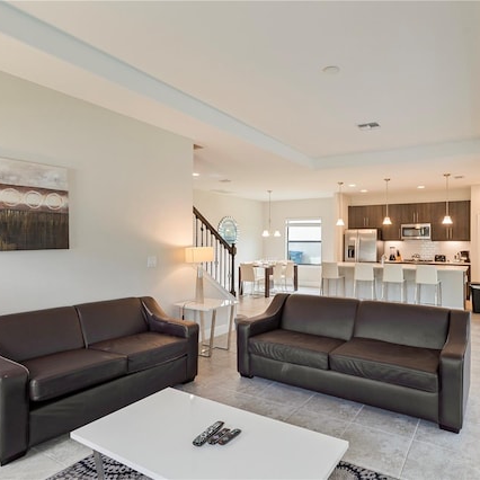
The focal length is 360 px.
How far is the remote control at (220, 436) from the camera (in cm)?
196.6
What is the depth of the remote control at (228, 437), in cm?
197.1
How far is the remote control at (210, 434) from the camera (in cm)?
197.6
